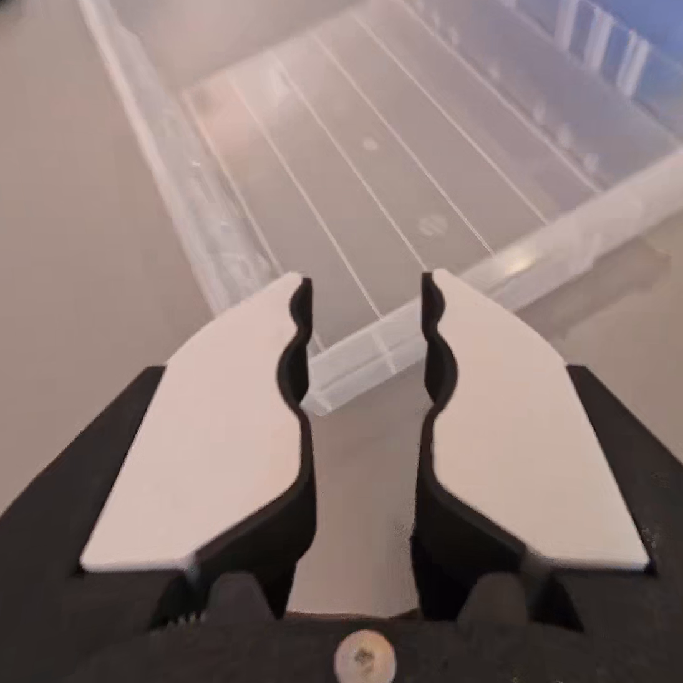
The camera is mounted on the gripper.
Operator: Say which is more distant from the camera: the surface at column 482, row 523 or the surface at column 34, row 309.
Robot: the surface at column 34, row 309
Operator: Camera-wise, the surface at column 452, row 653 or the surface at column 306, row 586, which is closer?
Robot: the surface at column 452, row 653
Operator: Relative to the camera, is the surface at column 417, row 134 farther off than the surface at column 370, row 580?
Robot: yes
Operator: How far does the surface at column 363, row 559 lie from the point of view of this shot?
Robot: about 22.1 cm
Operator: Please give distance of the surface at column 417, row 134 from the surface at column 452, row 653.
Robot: about 30.4 cm
